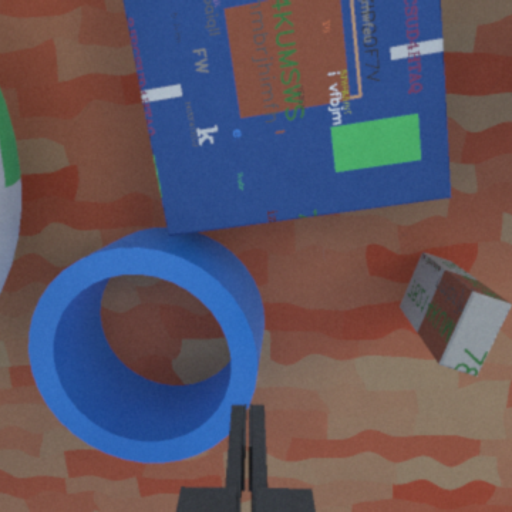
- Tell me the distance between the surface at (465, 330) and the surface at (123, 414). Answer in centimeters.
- 15 cm
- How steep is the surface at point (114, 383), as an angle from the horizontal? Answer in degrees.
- 90 deg
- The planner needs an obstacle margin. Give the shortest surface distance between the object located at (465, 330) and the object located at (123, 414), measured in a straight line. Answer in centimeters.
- 7 cm
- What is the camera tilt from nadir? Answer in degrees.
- 14 deg
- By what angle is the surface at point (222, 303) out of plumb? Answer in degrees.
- 90 deg
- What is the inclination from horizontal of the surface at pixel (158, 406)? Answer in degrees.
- 90 deg
